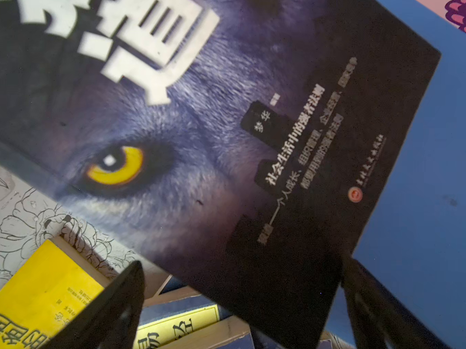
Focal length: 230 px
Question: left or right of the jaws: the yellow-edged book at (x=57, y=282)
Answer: Left

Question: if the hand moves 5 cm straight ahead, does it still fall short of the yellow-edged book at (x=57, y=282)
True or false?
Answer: True

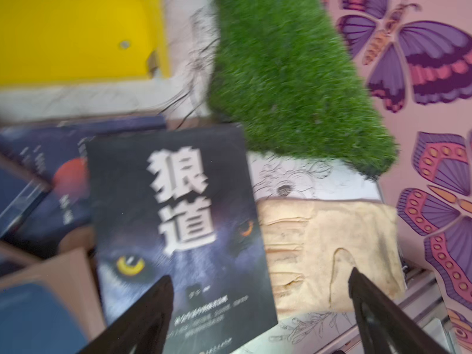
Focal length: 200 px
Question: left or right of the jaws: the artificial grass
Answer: Right

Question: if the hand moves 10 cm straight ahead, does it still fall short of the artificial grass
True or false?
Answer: True

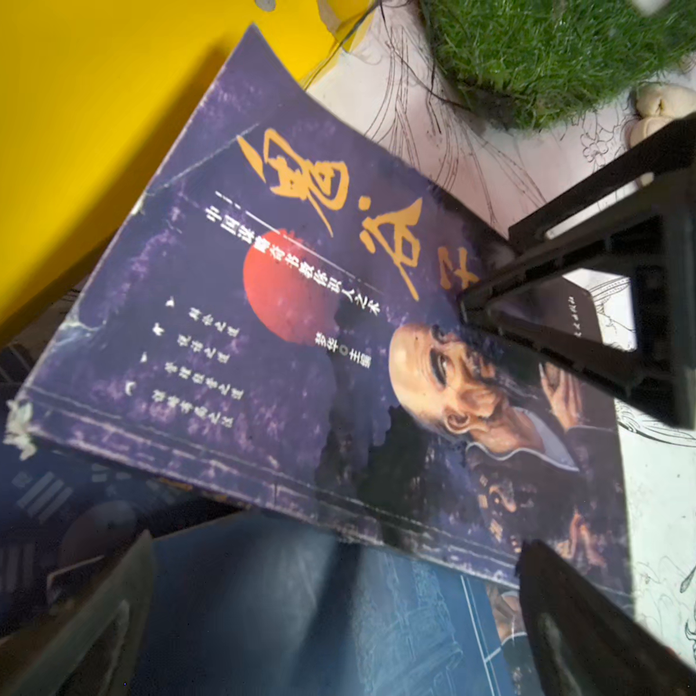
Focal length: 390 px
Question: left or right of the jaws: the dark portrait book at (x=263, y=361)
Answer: Left

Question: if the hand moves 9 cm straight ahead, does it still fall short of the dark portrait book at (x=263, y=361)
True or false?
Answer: False

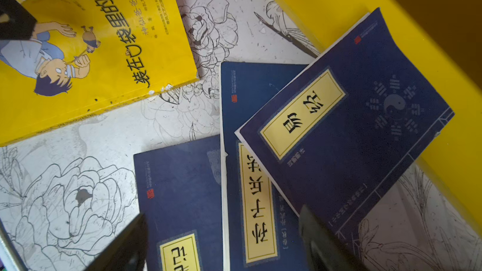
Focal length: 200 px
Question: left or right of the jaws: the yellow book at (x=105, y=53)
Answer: Left

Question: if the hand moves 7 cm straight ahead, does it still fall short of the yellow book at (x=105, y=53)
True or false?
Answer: True

